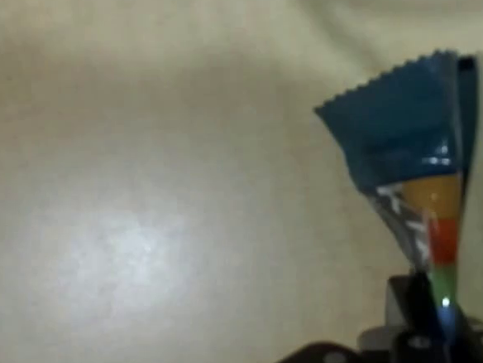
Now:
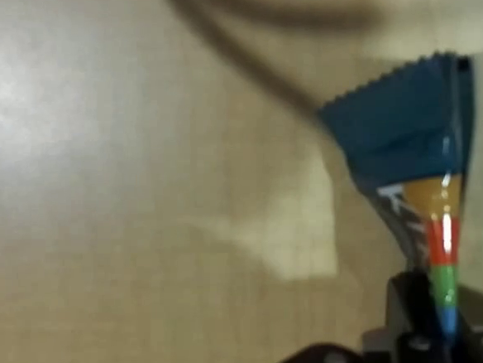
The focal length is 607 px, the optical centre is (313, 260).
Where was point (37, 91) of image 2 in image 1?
[216, 299]
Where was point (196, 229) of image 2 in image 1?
out of view
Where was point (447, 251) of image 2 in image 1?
moved
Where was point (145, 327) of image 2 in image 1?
out of view
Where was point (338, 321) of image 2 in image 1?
out of view
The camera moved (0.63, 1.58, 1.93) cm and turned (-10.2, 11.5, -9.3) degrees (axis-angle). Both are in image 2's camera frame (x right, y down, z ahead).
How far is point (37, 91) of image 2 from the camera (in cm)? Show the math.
Same point in image 1: (216, 299)
Lens distortion: small
Corrected for the turn = (216, 299) rotated by (10.2, -11.5, 9.3) degrees = (88, 162)
Disparity in y = 162 − 91 = 71 px
Pixels from centre = 162 − 260 = -98 px
Depth = (focal length × move down − pixels from centre × move ahead) ÷ disparity = (607 × 1.58 − (-98) × 1.93) ÷ 71 = (959.06 − (-189.14)) ÷ 71 = 1148.2 ÷ 71 = 16.2 cm
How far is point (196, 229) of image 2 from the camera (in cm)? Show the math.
Same point in image 1: out of view, so can't triangulate
Depth by eye ≈ 17.1 cm
